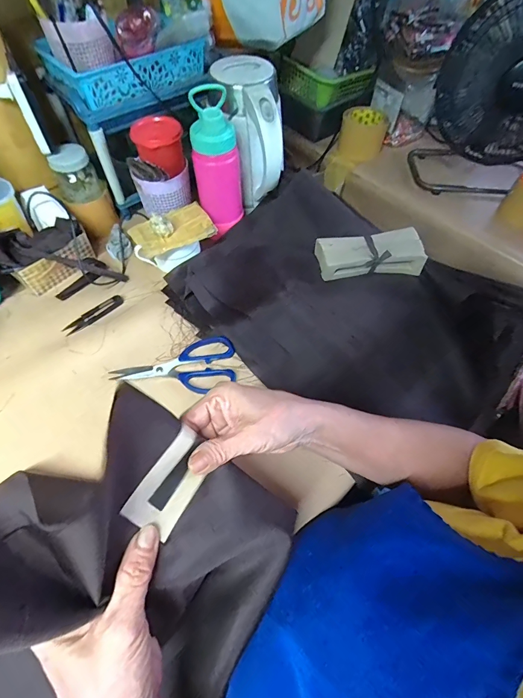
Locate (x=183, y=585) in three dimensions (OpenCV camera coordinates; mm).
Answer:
(-56, 170, 248)

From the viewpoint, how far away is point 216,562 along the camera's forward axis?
0.27 m

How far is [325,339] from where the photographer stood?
0.51 metres

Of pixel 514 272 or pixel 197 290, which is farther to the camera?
pixel 514 272

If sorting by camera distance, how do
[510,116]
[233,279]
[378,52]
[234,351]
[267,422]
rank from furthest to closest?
1. [378,52]
2. [510,116]
3. [233,279]
4. [234,351]
5. [267,422]

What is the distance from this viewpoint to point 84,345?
0.52m

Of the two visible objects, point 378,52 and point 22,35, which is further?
point 378,52

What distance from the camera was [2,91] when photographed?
1.574ft

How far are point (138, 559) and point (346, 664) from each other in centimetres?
13.6

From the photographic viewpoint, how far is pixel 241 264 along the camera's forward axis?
0.59 meters

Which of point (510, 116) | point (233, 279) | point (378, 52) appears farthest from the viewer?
point (378, 52)

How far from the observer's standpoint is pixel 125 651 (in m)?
0.20

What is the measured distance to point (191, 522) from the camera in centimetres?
26.2

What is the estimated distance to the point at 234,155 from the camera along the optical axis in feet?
1.77

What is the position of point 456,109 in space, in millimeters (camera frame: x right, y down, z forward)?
(404, -496, 717)

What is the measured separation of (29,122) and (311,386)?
557mm

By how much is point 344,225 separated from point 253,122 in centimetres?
21.9

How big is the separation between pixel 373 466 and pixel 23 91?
25.68 inches

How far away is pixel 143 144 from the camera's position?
52.6 cm

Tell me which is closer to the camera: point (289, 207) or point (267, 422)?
point (267, 422)

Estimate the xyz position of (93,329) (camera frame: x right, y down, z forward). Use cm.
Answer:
(-25.9, -3.0, 53.4)

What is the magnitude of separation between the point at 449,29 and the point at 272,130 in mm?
497

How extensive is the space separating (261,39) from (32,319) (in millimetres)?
620
